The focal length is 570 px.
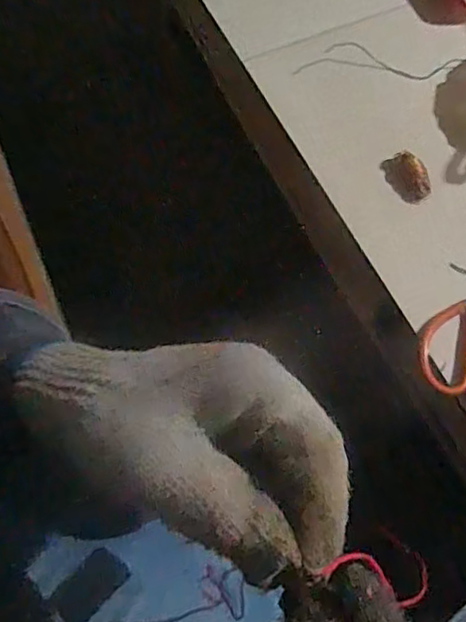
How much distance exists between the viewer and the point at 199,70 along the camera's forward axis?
3.295ft

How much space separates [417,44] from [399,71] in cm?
4.7

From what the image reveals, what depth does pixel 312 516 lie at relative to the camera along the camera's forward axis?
204mm

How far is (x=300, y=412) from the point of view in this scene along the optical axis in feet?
0.706

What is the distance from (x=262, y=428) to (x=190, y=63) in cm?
94.8

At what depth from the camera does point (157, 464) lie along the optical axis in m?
0.216

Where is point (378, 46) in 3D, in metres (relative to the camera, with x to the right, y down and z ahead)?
(0.180, -0.325, 0.663)

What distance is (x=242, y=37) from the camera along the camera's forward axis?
69.6 cm

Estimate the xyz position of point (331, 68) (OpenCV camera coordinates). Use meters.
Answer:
(0.121, -0.292, 0.657)

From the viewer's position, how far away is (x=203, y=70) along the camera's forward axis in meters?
0.993

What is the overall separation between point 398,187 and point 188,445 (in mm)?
460

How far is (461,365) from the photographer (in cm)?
51.0

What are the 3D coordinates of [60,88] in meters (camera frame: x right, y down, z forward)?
(-0.291, -0.391, 1.030)

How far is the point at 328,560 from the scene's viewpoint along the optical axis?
0.203m

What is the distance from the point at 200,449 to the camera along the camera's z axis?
22.0 cm
